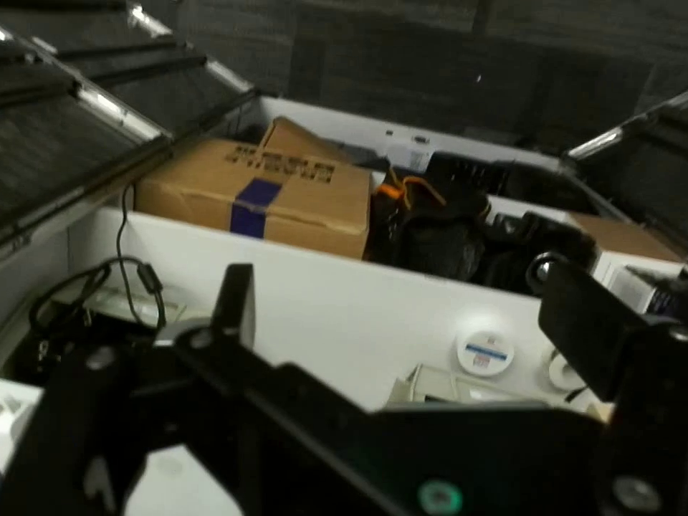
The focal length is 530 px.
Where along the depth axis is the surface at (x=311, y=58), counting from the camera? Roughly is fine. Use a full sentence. Measured from the camera, the surface at (x=311, y=58) is 1804 millimetres away.
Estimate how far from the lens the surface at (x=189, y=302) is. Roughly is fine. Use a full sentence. The surface at (x=189, y=302) lies at roughly 746 millimetres from the camera.
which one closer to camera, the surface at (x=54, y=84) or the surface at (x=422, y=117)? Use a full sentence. Of the surface at (x=54, y=84) and the surface at (x=422, y=117), the shallower in depth is the surface at (x=54, y=84).
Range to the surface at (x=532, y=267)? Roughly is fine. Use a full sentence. The z-distance from the camera to the surface at (x=532, y=267) is 920 millimetres.
